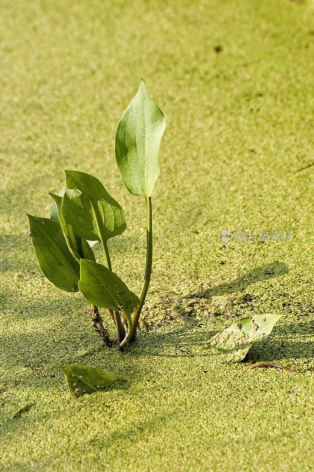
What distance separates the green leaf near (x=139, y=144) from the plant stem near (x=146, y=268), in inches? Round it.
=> 5 in.
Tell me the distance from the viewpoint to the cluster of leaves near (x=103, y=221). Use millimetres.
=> 751 mm.
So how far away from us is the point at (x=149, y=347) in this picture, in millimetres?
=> 801 mm.
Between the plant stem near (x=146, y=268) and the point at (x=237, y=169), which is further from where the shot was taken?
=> The point at (x=237, y=169).
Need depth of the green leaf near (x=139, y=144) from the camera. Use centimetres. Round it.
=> 75 cm.
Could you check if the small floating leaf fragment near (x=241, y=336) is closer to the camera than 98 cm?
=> Yep.
